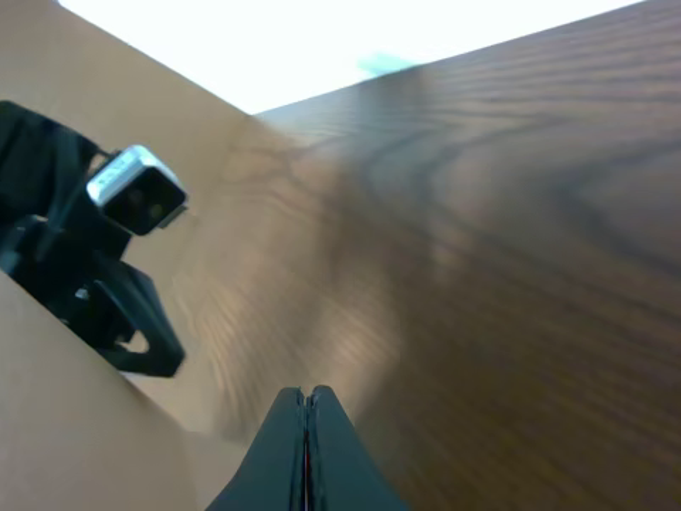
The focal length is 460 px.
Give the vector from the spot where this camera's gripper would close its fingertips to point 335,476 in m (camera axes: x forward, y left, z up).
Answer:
(-0.035, -0.007, 0.006)

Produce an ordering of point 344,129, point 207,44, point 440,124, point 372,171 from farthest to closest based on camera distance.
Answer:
point 207,44
point 344,129
point 372,171
point 440,124

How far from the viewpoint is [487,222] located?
0.849 ft

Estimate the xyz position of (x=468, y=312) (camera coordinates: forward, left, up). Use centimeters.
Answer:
(24.4, -6.6, -3.0)

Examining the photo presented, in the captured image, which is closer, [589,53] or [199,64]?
[589,53]

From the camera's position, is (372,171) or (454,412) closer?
(454,412)

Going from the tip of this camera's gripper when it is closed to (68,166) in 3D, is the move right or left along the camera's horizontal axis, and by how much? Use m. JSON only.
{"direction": "left", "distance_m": 0.172}

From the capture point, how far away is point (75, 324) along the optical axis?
0.780 ft

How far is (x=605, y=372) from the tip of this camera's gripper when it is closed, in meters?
0.137

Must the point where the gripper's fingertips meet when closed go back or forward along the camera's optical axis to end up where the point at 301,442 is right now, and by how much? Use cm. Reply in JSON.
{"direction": "back", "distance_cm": 2.6}

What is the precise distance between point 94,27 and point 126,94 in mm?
110

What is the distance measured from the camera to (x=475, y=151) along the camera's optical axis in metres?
0.288

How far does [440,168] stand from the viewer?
310 mm

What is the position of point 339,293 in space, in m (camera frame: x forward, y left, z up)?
(0.353, 0.001, -0.029)

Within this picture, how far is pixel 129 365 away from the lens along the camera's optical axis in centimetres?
22.2

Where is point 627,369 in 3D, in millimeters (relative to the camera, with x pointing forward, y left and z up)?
(175, -104, -42)

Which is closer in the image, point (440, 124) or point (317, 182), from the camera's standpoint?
point (440, 124)

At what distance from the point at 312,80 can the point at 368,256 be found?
29.5 centimetres

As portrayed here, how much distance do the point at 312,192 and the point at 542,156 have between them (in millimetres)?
259

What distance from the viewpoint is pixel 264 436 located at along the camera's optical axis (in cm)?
7.0

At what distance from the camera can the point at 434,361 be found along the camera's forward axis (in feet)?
0.822

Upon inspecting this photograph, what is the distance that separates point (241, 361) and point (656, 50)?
38.8 cm

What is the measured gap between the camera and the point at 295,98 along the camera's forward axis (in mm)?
623

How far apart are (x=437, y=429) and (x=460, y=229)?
0.111 m

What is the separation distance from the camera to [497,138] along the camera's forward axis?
0.277 m

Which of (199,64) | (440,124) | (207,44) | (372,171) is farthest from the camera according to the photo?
(199,64)

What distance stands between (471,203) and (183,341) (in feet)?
1.609
